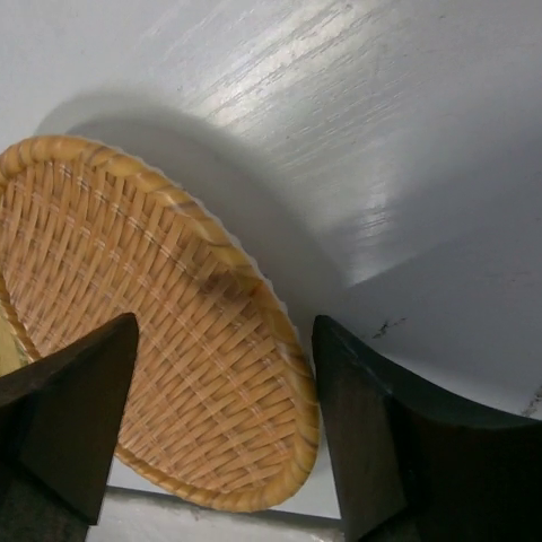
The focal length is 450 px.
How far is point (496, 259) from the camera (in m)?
0.107
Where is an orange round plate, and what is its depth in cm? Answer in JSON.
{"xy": [153, 350], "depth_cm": 18.1}
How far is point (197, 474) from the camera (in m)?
0.210
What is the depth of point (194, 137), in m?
0.136
